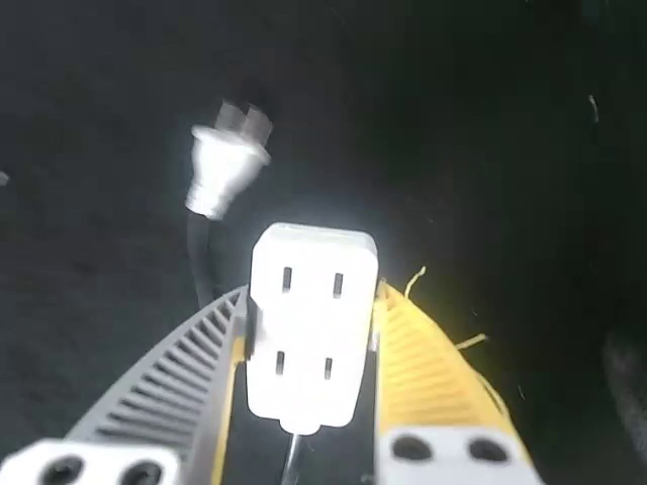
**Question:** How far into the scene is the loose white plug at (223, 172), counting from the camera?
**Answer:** 0.187 m

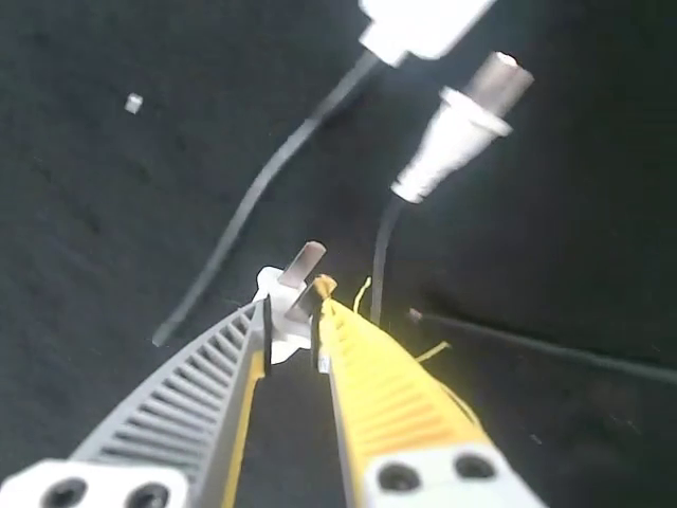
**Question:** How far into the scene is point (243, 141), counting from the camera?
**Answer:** 0.155 m

